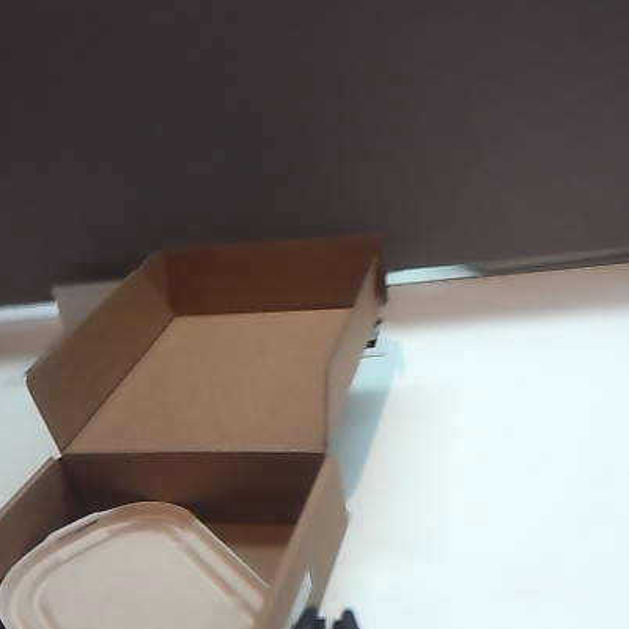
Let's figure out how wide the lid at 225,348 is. 8.6 in
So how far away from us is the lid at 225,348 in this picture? 23.0 in
